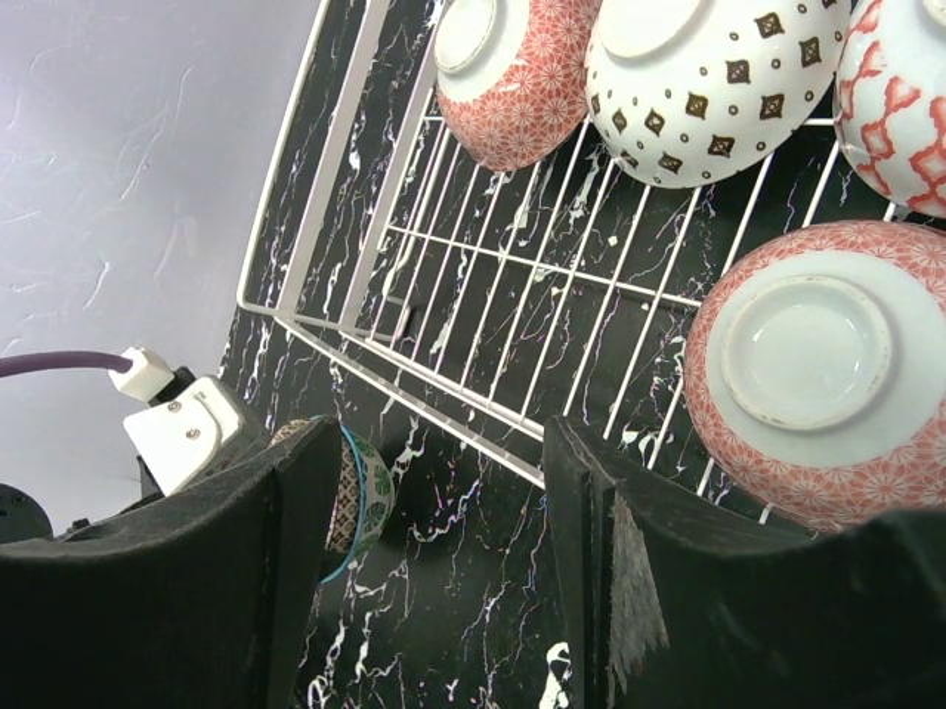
Question: Tell me how much farther the gripper must advance to line up with the white bowl seen at (701, 84).
Answer: 14.6 cm from the fingertips.

Question: gap between jaw tips and the pink bowl seen at (865, 457)?
Answer: 12.4 cm in a straight line.

Question: How far should I advance the hand so its fingertips are level with the dish rack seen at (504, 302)?
Answer: 20.8 cm forward.

